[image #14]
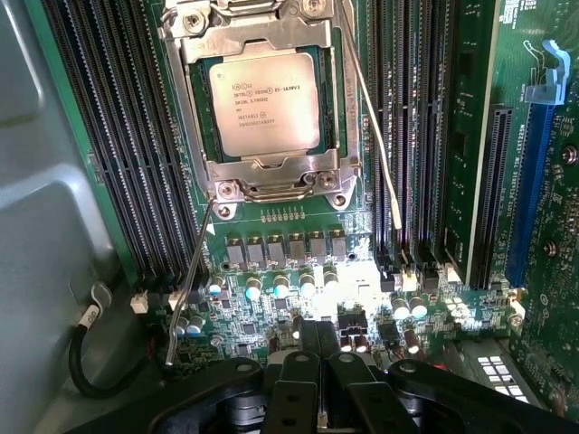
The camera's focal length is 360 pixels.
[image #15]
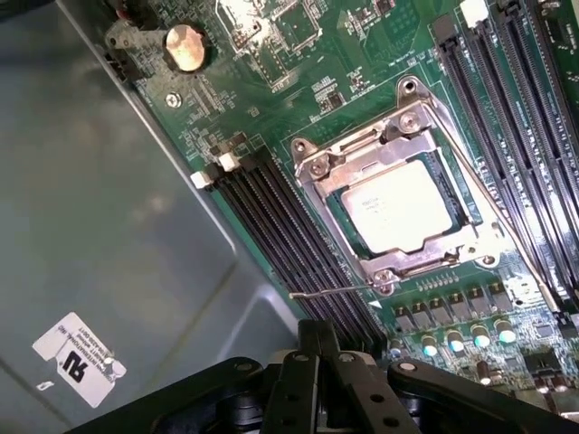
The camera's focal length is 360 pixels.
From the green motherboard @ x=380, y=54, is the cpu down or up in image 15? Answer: down
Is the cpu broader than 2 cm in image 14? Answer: yes
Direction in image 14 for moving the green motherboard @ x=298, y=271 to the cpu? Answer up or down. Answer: up
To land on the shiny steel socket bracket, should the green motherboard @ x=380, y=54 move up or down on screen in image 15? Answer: down
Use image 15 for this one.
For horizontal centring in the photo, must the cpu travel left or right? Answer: left
